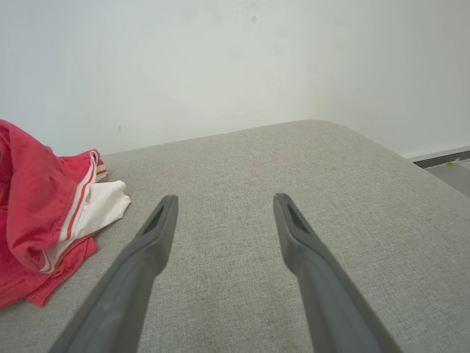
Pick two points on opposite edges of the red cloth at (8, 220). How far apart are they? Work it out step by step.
True span ≈ 16.1 cm
Edge pixels: (1, 307), (16, 126)
Apparent span = sqrt((16 - 1)^2 + (307 - 126)^2) = 182 px
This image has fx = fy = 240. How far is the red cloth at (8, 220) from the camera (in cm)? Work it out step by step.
Distance = focal length * true span / apparent span = 240 * 16.1 / 182 = 21.2 cm
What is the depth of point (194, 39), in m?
0.56
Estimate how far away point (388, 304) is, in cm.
18.4
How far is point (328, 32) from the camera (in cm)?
60.8
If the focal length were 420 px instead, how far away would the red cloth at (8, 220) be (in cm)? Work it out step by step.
Distance = focal length * true span / apparent span = 420 * 16.1 / 182 = 37.2 cm
